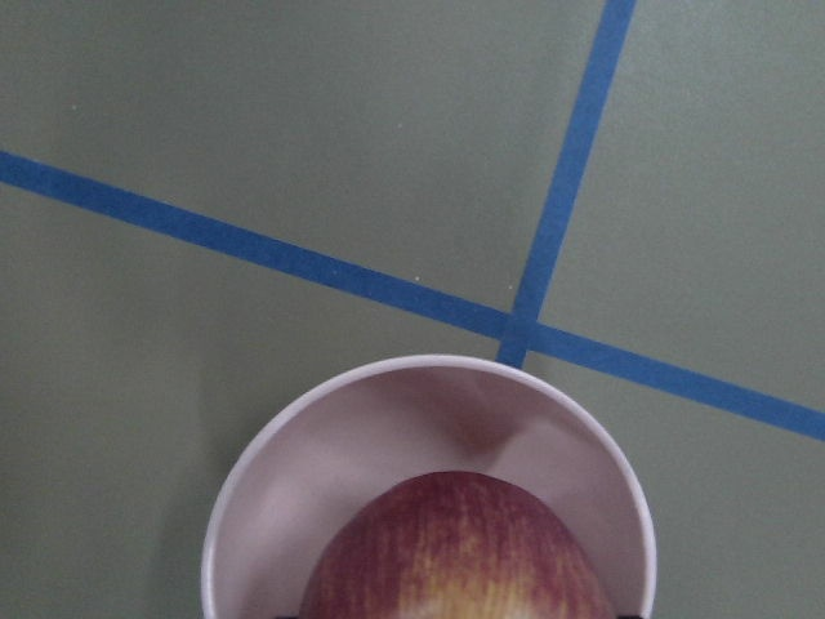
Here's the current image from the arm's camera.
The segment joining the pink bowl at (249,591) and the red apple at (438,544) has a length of 0.073 m.
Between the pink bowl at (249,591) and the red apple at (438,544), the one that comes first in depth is the red apple.
